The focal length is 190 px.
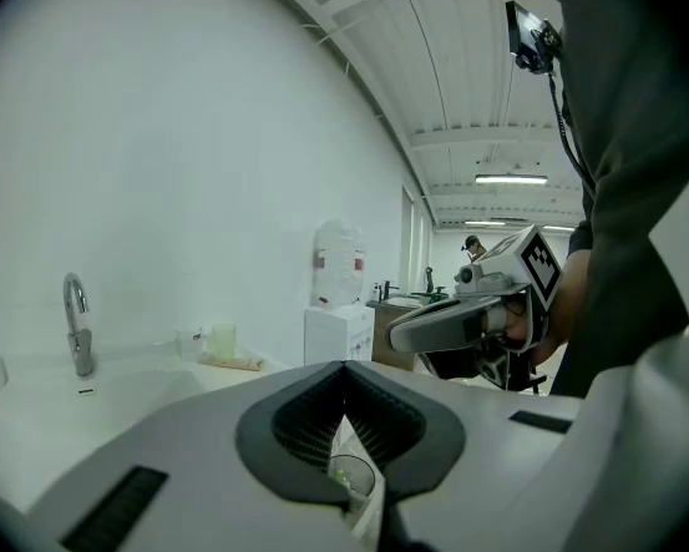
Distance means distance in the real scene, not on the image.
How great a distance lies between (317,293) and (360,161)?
1211 millimetres

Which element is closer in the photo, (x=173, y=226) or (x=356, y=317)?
(x=173, y=226)

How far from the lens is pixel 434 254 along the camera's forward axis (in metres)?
4.738

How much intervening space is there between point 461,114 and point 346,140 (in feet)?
5.717

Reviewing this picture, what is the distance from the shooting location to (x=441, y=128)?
6.556 ft

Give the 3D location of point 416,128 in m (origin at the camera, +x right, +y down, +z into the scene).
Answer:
(1.011, -2.038, 2.100)

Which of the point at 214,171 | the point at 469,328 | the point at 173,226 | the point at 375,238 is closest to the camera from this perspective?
the point at 469,328

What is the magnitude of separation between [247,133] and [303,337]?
104.6 cm

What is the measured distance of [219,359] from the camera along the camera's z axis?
1.574ft

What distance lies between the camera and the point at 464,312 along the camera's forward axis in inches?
5.39

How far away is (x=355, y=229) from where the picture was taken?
3.227 ft

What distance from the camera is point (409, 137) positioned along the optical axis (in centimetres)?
226.4

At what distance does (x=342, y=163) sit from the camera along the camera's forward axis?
48.47 inches

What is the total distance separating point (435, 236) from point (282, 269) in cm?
482.7

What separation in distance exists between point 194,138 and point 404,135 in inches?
96.00

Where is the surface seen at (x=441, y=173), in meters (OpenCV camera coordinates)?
(1.913, -1.998, 3.162)

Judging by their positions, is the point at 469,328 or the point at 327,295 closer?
the point at 469,328

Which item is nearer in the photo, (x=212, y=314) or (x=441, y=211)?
(x=212, y=314)

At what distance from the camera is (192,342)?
455mm

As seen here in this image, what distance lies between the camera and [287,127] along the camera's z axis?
0.789 m

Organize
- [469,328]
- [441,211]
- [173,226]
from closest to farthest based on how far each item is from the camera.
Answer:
[469,328], [173,226], [441,211]

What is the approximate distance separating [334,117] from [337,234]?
0.950 metres

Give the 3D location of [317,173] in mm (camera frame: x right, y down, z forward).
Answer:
(-163, -610, 1024)
